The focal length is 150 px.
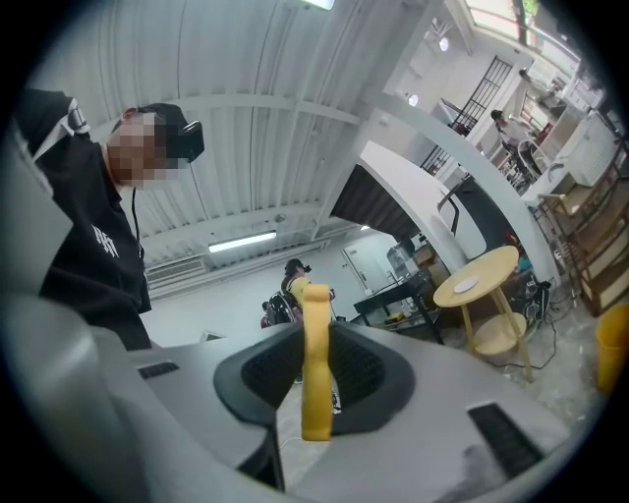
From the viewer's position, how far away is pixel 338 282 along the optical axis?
372.8 centimetres

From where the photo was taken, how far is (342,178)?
2133 mm

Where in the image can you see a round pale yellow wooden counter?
(493, 268)

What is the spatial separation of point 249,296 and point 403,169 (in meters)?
3.962

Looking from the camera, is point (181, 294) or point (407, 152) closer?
point (181, 294)

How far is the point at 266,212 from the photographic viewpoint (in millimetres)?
2211

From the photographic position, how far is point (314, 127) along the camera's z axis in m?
1.457

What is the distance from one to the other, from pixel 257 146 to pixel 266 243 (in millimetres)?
2068

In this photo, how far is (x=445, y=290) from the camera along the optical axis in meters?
0.702

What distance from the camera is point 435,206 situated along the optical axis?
1846mm

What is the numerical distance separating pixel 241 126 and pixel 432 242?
7.574ft

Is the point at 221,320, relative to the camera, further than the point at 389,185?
Yes

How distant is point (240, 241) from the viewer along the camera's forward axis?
2131 mm

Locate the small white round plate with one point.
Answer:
(464, 286)

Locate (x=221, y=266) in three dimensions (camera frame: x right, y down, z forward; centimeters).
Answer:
(-214.3, 41.4, 303.5)

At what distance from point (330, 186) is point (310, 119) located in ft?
3.539

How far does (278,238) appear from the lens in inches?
125.63

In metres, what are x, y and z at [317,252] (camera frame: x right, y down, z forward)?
(0.060, 0.119, 3.999)

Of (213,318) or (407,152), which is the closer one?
(213,318)
